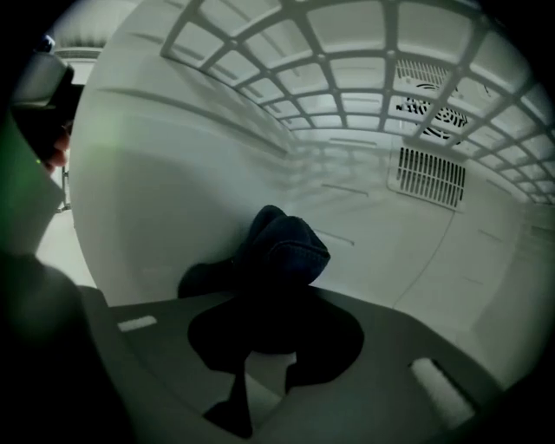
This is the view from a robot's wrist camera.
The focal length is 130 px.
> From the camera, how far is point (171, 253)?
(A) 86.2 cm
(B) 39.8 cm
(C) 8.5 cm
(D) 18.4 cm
C
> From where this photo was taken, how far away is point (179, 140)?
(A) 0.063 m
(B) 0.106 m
A
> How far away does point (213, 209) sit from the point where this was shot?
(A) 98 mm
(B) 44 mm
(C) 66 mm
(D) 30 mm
A
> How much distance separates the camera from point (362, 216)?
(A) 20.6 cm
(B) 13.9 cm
B
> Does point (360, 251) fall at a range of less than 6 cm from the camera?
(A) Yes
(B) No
B
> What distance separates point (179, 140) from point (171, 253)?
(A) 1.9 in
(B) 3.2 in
B
